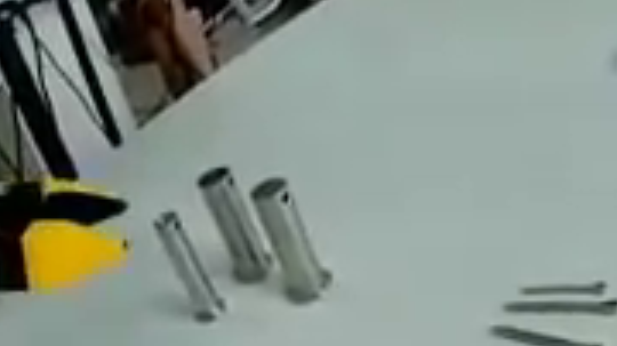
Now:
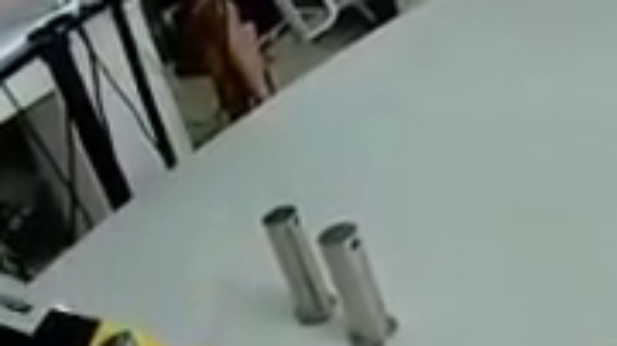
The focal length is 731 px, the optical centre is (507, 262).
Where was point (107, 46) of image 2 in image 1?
[53, 35]
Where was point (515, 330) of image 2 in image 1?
[446, 276]
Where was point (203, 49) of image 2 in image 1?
[150, 37]
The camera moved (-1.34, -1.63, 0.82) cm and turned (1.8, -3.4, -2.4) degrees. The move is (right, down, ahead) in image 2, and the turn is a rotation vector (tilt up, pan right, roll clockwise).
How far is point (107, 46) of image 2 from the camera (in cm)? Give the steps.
Same point in image 1: (53, 35)
Lens distortion: too large to triangulate
Depth by eye ≈ 178.3 cm
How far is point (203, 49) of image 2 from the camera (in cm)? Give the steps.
Same point in image 1: (150, 37)
Lens distortion: too large to triangulate
Depth by eye ≈ 205.0 cm
